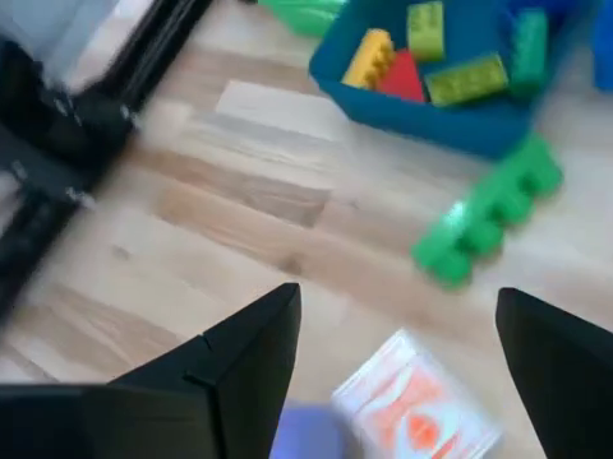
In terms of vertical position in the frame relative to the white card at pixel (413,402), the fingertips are further up.
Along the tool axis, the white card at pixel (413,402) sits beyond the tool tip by 0.12 metres.
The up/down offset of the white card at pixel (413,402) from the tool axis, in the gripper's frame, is 0.14 metres down.
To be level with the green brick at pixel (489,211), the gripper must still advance 0.19 metres.
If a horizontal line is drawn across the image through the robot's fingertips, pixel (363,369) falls below it.
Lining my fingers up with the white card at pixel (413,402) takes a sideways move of 0.02 metres to the right.
